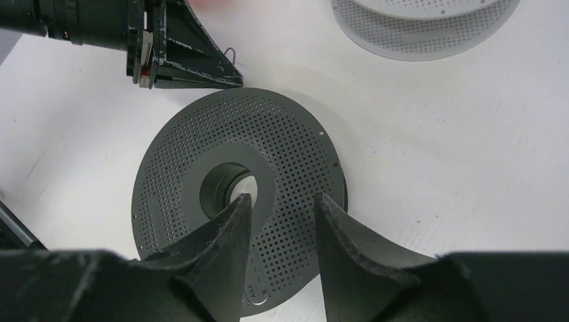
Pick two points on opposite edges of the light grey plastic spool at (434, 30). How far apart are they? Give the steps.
Actual span ≈ 15.4 cm
Opposite edges: (343, 30), (496, 30)
Span in pixels = 496 - 343 = 153 px
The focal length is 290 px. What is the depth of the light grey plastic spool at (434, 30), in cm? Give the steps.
Depth = focal length × actual span / span in pixels = 290 × 15.4 / 153 = 29.2 cm
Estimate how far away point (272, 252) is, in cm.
22.5
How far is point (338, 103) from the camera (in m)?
0.315
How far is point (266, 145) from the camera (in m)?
0.249
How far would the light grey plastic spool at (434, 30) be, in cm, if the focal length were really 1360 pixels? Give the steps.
Depth = focal length × actual span / span in pixels = 1360 × 15.4 / 153 = 136.9 cm
